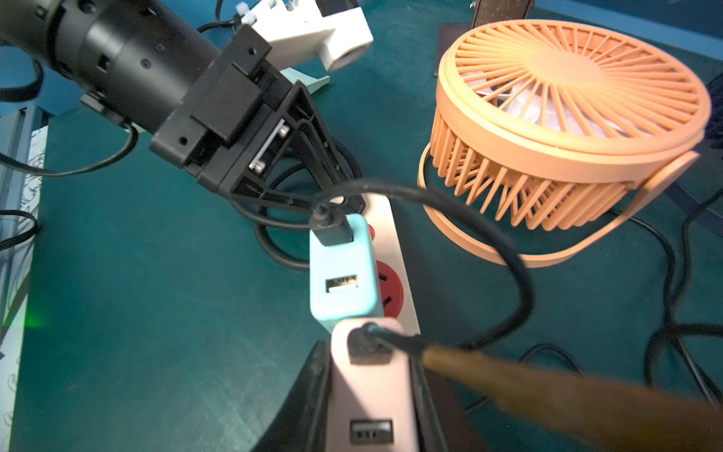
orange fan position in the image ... <567, 117>
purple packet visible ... no
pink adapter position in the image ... <372, 391>
